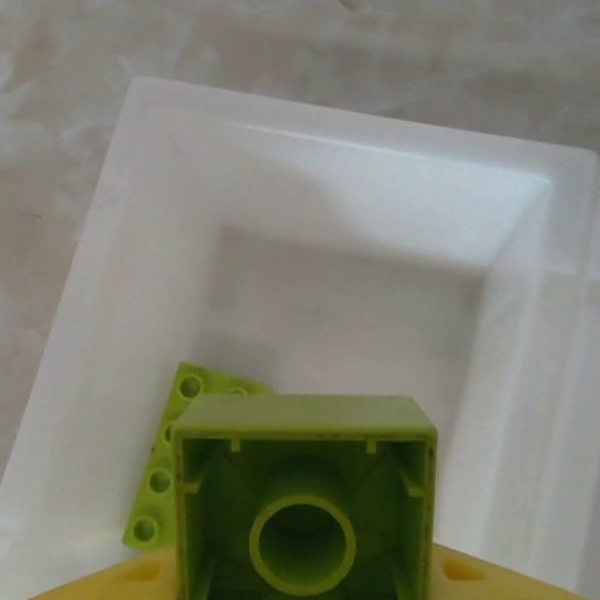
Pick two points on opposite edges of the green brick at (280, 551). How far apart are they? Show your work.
Physical span ≈ 3.1 cm
Edge pixels: (179, 551), (429, 551)
Span in the image = 429 − 179 = 250 px
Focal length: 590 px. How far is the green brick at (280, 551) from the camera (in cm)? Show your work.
Depth = focal length × physical span / span in the image = 590 × 3.1 / 250 = 7.3 cm
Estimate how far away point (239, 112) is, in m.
0.150
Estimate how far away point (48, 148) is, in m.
0.246
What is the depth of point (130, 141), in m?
0.154
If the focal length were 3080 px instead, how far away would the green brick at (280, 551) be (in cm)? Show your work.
Depth = focal length × physical span / span in the image = 3080 × 3.1 / 250 = 38.2 cm
